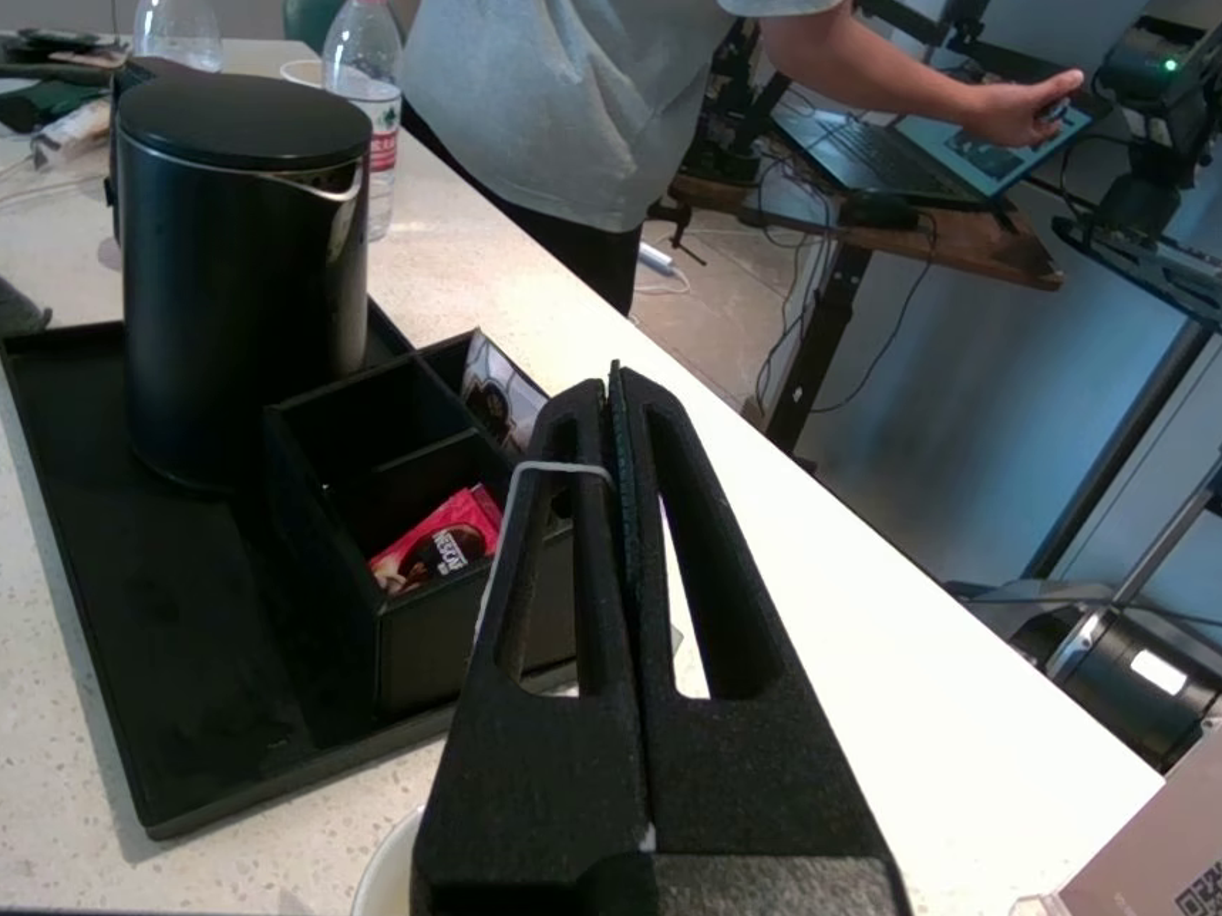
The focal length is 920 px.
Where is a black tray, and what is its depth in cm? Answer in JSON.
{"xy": [236, 682], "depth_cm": 39.7}
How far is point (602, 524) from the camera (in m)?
0.10
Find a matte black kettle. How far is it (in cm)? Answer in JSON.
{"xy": [236, 144], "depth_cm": 40.7}
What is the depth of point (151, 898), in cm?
32.5
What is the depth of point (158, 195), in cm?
41.2
